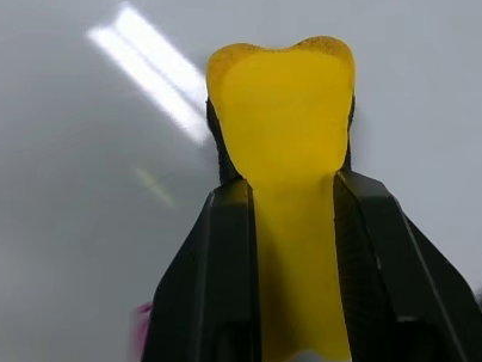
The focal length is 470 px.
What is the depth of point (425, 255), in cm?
7.0
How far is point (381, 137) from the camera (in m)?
0.126
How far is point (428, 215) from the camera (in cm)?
12.1
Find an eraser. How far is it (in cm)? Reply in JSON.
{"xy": [282, 149], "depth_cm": 10.3}
